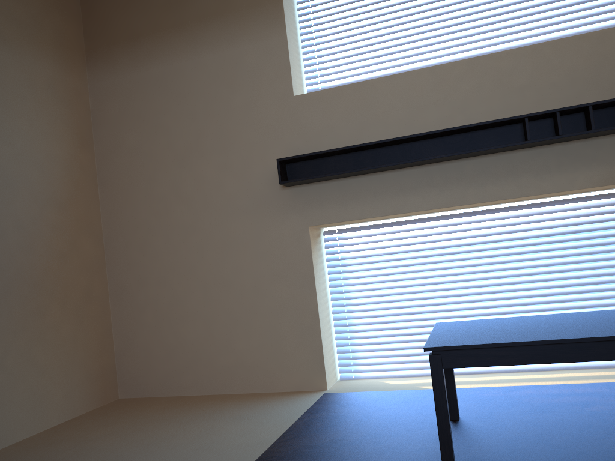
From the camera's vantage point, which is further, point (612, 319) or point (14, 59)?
point (14, 59)

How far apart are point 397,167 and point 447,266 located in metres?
0.99

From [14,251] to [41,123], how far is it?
117cm

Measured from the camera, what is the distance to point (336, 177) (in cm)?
442

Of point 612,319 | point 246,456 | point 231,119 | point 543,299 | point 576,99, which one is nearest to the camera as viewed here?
point 612,319

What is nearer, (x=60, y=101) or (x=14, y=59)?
(x=14, y=59)

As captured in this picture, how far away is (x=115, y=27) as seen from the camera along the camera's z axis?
515 cm

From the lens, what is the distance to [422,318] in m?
4.61

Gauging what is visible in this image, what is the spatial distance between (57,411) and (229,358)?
4.76ft

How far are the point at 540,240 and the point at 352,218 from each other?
60.6 inches

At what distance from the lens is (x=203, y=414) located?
13.7 ft

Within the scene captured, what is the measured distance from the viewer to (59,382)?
4.44m

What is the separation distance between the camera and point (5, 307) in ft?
13.2

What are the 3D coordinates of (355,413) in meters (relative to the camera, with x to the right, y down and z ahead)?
(0.33, 1.18, 3.73)

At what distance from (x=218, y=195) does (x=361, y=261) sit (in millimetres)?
1421

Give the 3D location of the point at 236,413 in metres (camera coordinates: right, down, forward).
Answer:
(-0.55, 1.30, 4.09)

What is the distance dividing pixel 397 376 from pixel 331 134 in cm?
218

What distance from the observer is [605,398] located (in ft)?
11.2

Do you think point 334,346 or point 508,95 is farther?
point 334,346

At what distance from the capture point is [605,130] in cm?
370

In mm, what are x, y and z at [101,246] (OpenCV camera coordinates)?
(-1993, 18, 5143)

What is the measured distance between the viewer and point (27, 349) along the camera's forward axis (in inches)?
164

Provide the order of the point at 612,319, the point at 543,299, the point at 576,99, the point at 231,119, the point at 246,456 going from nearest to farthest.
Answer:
the point at 612,319 < the point at 246,456 < the point at 576,99 < the point at 543,299 < the point at 231,119
